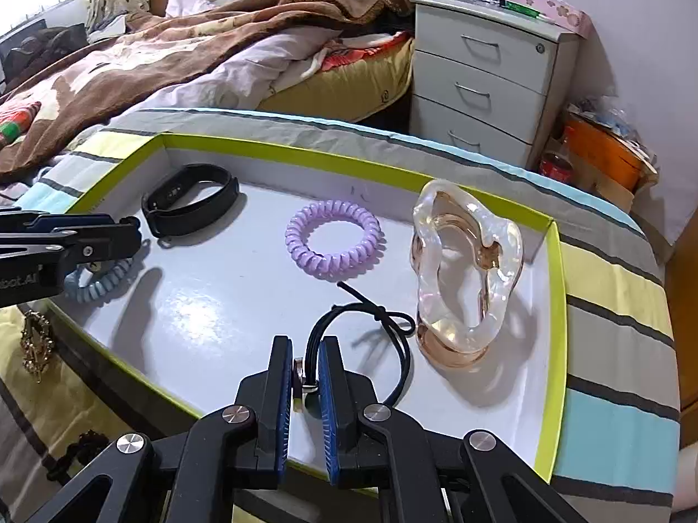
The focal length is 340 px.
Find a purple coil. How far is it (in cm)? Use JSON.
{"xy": [314, 263], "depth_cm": 17.2}
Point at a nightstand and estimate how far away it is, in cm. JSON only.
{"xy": [493, 71], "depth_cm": 63.3}
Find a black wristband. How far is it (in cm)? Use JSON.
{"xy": [188, 218], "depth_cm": 19.2}
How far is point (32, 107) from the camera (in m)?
0.614
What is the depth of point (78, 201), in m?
0.190
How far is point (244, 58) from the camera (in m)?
0.592
